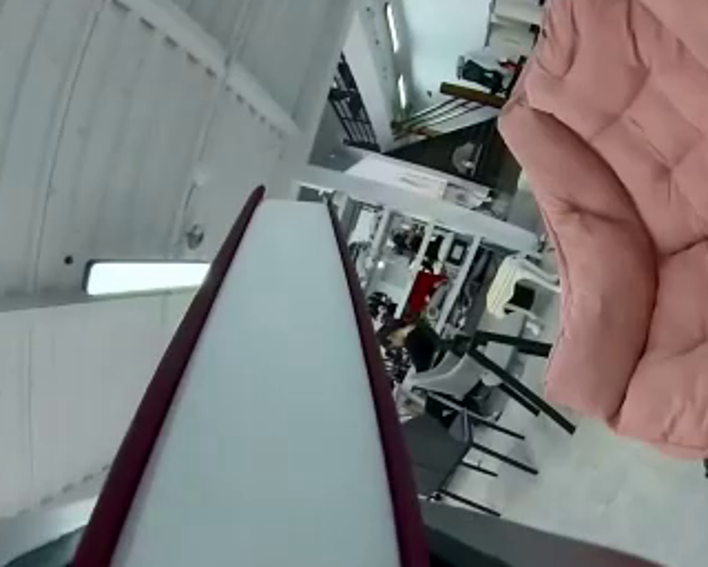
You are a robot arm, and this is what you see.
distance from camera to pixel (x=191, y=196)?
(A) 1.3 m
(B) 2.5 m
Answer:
B
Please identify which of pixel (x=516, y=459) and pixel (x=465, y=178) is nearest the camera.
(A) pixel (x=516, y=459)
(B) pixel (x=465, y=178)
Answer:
A
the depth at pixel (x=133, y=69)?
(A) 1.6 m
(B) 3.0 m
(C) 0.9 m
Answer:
A
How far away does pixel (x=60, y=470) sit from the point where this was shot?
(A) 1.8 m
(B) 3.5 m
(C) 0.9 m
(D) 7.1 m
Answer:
A
